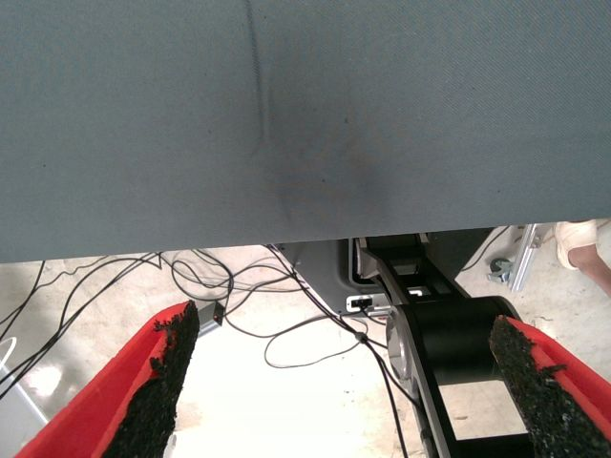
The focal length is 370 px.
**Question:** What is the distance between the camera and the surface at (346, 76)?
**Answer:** 7.7 in.

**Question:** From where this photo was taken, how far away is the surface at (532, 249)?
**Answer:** 48.5 in.

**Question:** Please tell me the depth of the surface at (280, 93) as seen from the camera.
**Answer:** 7.8 in.

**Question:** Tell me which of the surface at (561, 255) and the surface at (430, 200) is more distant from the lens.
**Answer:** The surface at (561, 255).

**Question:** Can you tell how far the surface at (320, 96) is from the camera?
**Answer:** 7.8 in.

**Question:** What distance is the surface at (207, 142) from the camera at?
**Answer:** 8.2 in.

